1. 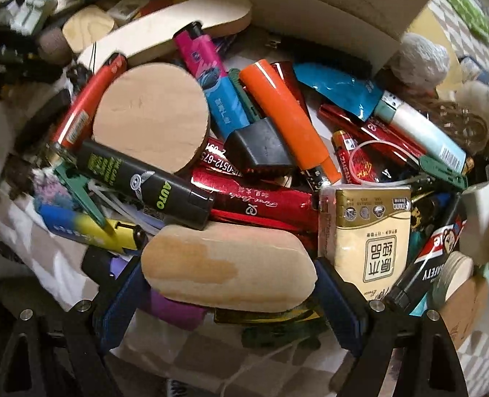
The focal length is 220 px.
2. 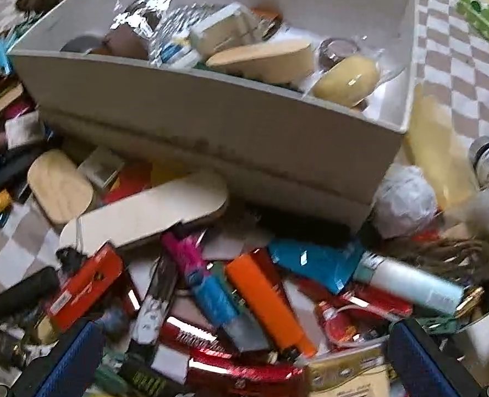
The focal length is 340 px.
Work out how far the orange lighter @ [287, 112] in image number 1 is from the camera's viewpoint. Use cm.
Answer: Looks like 10.6 cm.
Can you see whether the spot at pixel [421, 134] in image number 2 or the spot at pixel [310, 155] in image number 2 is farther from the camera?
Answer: Probably the spot at pixel [421, 134] in image number 2.
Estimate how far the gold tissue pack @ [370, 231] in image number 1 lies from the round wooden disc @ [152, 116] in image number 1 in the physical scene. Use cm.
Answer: 11.3 cm
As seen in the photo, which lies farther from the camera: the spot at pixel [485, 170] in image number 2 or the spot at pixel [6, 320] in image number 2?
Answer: the spot at pixel [485, 170] in image number 2
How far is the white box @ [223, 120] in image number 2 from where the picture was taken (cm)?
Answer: Depth: 18.6 cm.
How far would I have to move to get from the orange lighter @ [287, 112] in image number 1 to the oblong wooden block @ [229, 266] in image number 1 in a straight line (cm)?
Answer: I'd say 7.8 cm.
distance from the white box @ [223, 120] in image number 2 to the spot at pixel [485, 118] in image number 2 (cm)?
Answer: The distance is about 30.8 cm.
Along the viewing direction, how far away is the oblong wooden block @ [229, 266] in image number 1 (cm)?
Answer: Depth: 8.6 cm.
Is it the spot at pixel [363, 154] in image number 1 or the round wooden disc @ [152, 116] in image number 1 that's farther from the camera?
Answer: The spot at pixel [363, 154] in image number 1.
